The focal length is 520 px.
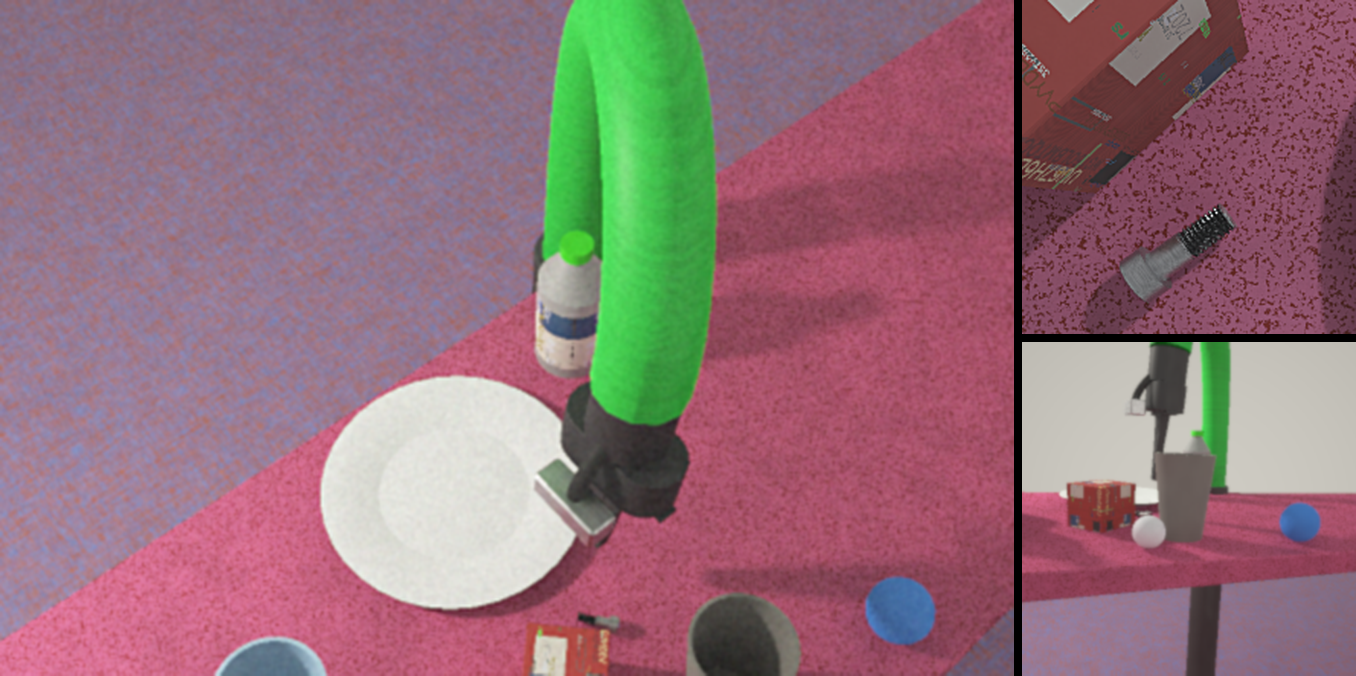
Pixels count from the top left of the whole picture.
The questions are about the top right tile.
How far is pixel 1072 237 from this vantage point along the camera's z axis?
175 mm

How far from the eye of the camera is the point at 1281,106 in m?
0.166

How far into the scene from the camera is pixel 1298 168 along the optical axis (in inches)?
6.44

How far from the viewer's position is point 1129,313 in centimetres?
16.9

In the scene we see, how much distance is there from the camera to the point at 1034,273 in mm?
176

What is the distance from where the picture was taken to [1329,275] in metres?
0.159

